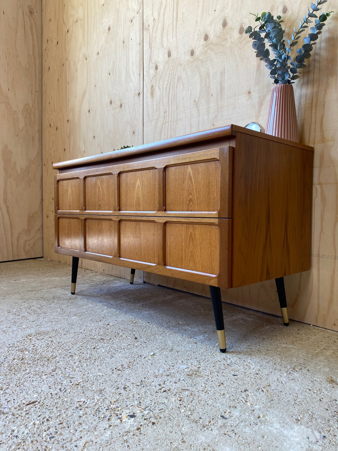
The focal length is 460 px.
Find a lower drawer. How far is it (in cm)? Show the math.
Position in the image: (152, 244)
Edge pixels: (56, 232), (230, 254)
Size in pixels = √((230 − 56)² + (254 − 232)²) = 175 px
True size ≈ 63.8 cm
Depth = focal length × true size ÷ size in pixels = 460 × 63.8 ÷ 175 = 167.7 cm
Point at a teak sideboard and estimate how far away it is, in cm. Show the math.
Position in the image: (192, 210)
Edge pixels: (55, 208), (311, 211)
Size in pixels = √((311 − 55)² + (211 − 208)²) = 256 px
True size ≈ 89.3 cm
Depth = focal length × true size ÷ size in pixels = 460 × 89.3 ÷ 256 = 160.5 cm
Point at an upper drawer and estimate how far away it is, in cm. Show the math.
Position in the image: (152, 185)
Edge pixels: (56, 194), (232, 180)
Size in pixels = √((232 − 56)² + (194 − 180)²) = 177 px
True size ≈ 63.2 cm
Depth = focal length × true size ÷ size in pixels = 460 × 63.2 ÷ 177 = 164.2 cm
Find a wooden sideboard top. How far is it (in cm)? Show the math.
Position in the image: (173, 144)
Edge pixels: (52, 165), (312, 147)
Size in pixels = √((312 − 52)² + (165 − 147)²) = 261 px
True size ≈ 90.9 cm
Depth = focal length × true size ÷ size in pixels = 460 × 90.9 ÷ 261 = 160.2 cm
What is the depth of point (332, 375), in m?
1.366
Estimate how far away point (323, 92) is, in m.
1.699
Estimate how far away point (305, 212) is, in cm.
172.3
